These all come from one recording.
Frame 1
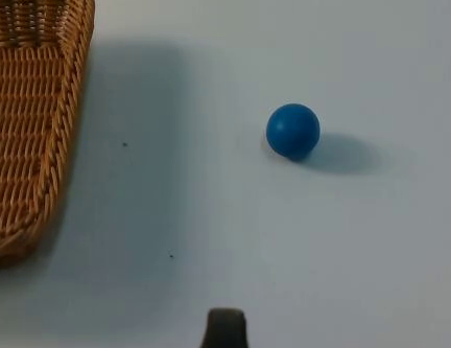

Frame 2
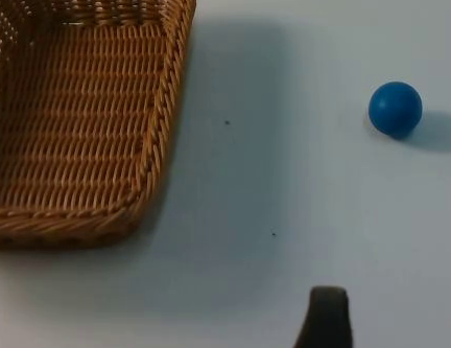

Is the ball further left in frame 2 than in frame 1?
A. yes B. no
B
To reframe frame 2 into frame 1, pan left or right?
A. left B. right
B
